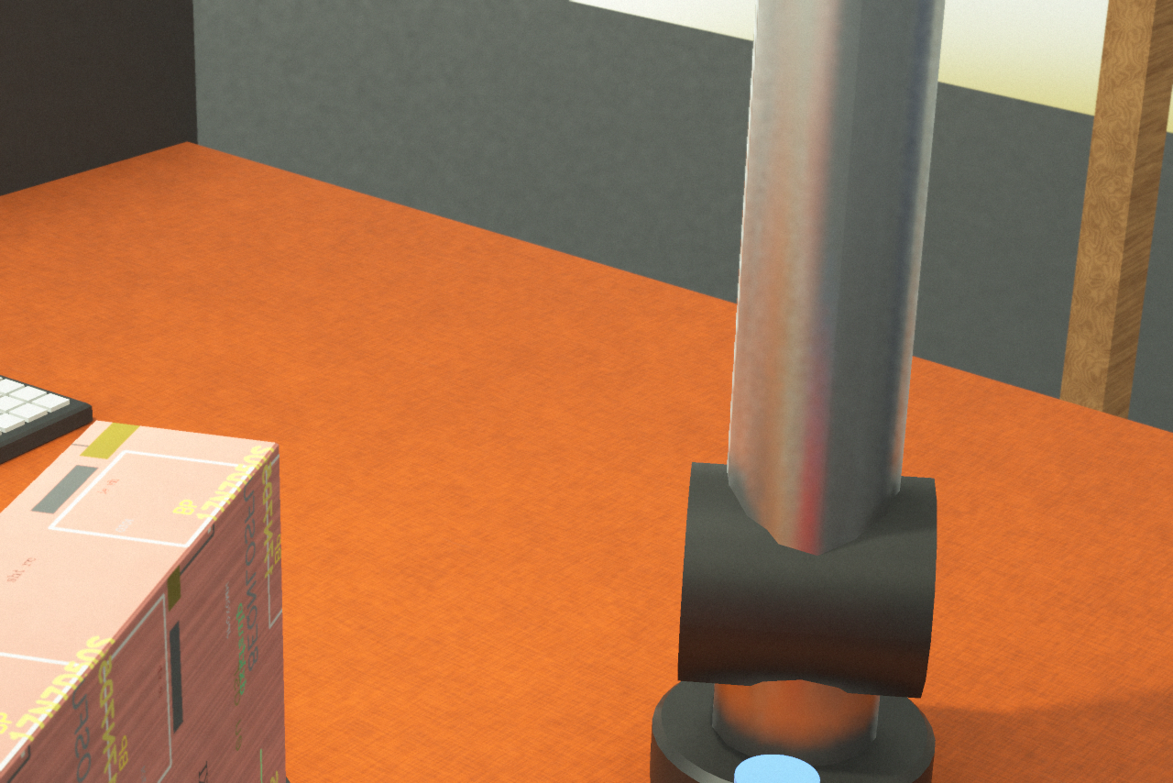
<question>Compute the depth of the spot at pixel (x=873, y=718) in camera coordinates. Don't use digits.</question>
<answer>forty-two inches</answer>
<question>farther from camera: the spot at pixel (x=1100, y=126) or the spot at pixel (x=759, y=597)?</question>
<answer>the spot at pixel (x=1100, y=126)</answer>
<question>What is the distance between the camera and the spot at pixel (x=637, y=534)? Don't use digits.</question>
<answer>fifty-three inches</answer>
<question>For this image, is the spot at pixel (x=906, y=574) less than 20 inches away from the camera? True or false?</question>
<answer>false</answer>
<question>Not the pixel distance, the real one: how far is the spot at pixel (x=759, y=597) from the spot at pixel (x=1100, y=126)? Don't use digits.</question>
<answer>fifty-three inches</answer>
